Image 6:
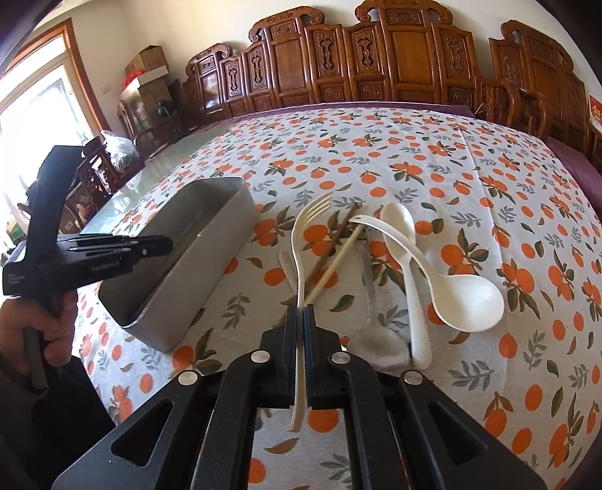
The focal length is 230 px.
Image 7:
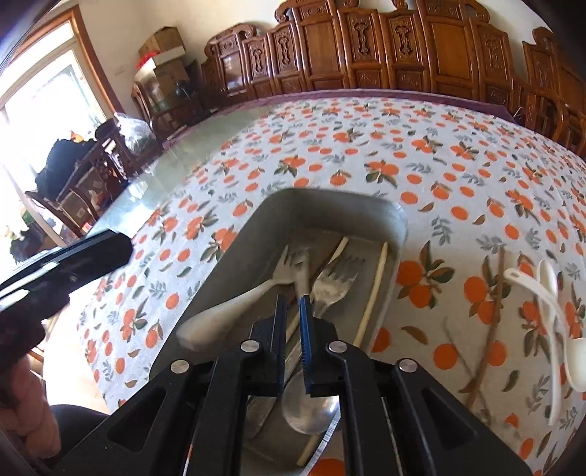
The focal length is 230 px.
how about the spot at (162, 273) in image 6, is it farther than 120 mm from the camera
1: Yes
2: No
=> 1
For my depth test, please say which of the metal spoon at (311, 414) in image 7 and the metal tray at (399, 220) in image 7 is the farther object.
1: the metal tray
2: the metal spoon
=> 1
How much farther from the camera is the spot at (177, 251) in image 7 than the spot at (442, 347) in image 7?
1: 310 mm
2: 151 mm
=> 2
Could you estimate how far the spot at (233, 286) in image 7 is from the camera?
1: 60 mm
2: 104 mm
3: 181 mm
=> 3
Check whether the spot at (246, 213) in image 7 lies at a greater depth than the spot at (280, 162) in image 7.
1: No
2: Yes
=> 1
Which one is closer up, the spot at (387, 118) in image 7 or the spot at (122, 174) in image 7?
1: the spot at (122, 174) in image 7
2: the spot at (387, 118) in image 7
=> 2
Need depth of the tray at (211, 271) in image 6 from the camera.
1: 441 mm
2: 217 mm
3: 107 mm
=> 2
